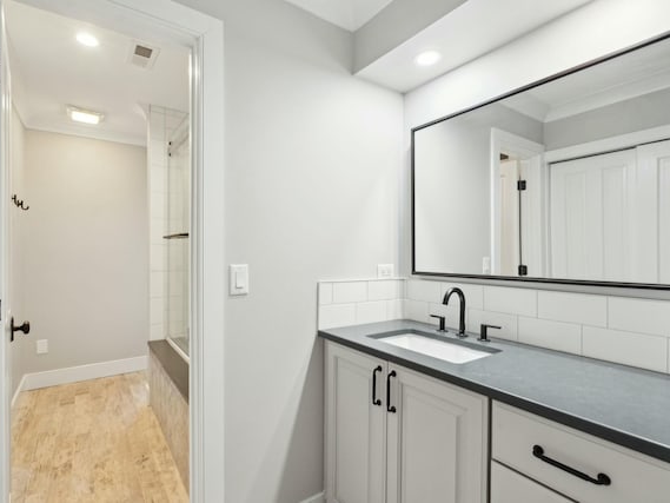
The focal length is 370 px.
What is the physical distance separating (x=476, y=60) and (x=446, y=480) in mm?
1693

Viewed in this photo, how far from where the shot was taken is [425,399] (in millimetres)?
1267

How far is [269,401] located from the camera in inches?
62.6

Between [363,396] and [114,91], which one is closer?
[363,396]

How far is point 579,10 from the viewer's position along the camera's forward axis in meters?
1.38

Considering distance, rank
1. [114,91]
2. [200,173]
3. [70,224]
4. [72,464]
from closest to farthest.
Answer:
[200,173] → [72,464] → [114,91] → [70,224]

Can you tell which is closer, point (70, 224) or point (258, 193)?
point (258, 193)

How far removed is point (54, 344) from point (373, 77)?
3.56 m

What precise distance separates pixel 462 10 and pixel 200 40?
978mm

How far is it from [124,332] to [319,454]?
282 cm

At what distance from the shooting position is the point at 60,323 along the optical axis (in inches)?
133

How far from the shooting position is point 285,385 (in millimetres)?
1639

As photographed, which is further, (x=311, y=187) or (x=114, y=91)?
(x=114, y=91)

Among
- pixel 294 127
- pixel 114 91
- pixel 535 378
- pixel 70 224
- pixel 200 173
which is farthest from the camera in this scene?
pixel 70 224

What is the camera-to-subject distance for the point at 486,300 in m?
1.69

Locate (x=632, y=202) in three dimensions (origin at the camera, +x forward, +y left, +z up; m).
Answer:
(1.27, -0.97, 0.16)

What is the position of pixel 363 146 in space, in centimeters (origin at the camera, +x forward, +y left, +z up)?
(190, -14, 53)

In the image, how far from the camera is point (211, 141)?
1.41 meters

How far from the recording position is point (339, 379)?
166cm

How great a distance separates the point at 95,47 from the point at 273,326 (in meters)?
1.91

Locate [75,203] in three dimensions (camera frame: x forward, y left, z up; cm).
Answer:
(342, 243, 45)

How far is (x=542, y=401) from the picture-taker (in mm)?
964

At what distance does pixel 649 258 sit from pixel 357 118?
4.26 feet
